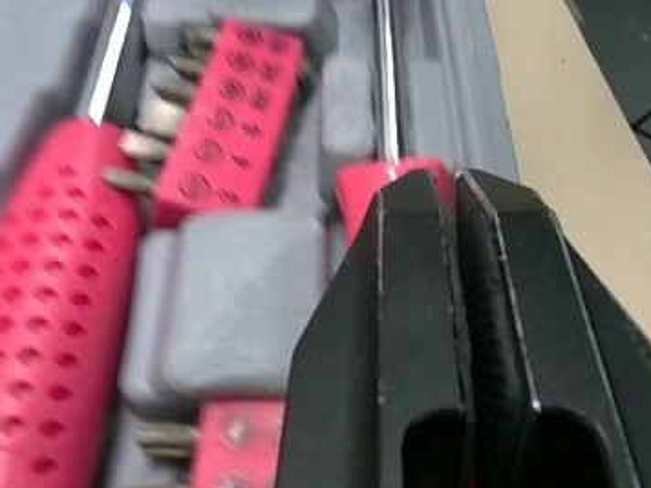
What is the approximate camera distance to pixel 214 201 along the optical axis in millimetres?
126

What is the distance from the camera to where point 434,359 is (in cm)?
6.0

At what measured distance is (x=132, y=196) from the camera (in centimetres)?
13.2

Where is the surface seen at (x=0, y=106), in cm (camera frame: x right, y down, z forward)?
(-5.8, -2.5, 13.5)

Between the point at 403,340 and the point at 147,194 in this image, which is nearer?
the point at 403,340

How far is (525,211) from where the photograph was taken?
0.245ft

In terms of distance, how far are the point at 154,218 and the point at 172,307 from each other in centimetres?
2.1

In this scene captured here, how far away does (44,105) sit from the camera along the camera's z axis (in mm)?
137

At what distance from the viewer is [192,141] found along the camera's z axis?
0.452 feet

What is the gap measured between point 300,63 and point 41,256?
0.237ft

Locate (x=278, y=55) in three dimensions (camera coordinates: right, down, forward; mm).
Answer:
(-10, -41, 155)

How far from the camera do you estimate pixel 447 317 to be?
0.064 m

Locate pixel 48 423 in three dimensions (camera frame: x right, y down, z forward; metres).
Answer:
(-0.037, 0.024, 0.101)

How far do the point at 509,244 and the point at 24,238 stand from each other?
80 mm

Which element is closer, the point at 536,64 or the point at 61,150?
the point at 61,150

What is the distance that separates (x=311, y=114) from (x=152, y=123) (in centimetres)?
3.1

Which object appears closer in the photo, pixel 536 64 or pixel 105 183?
pixel 105 183

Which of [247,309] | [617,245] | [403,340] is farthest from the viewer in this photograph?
[617,245]

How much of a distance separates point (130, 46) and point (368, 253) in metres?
0.105

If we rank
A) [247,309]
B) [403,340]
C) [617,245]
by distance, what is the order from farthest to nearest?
[617,245] > [247,309] > [403,340]

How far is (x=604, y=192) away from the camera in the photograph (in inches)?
6.09

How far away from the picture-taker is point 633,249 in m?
0.145

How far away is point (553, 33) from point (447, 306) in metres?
0.153
